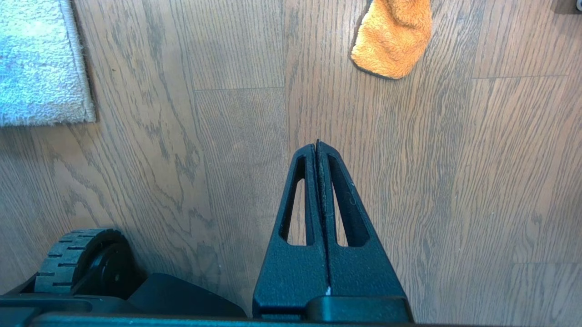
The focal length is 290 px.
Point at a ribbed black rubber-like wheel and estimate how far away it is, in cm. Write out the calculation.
Location: (73, 252)
Opposite edges: (59, 240), (86, 272)
Size in the image = √((86 - 59)² + (272 - 240)²) = 42 px
Physical size ≈ 5.8 cm
Distance from the camera = focal length · physical size / size in the image = 290 · 5.8 / 42 = 40.0 cm
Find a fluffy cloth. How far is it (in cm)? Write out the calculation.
Location: (393, 39)
Opposite edges: (361, 24), (427, 45)
Size in the image = √((427 - 361)² + (45 - 24)²) = 69 px
Physical size ≈ 8.4 cm
Distance from the camera = focal length · physical size / size in the image = 290 · 8.4 / 69 = 35.3 cm
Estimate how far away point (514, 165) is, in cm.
43.7
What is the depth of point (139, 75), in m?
0.399
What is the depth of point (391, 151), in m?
0.431
